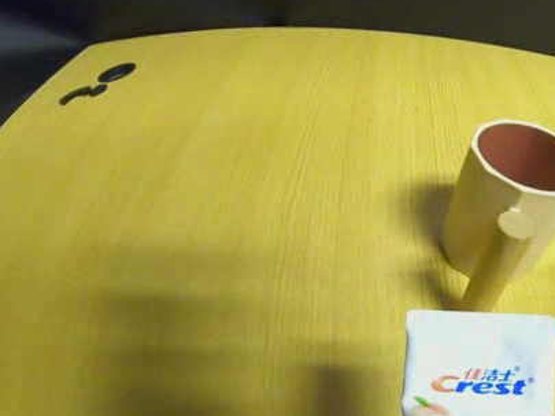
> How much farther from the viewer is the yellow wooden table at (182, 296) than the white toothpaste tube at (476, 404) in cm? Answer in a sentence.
That's about 19.3 cm.
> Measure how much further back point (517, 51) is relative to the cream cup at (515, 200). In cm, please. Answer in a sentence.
It's 32.9 cm farther away.
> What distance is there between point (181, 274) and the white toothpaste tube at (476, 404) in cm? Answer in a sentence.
The distance is about 24.2 cm.
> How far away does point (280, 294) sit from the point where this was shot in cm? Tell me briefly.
Around 28.9 cm.
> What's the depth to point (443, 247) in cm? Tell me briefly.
29.6 cm or so.
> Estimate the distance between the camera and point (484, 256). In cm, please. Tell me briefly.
Looks like 20.5 cm.
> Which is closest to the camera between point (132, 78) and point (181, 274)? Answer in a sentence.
That's point (181, 274).
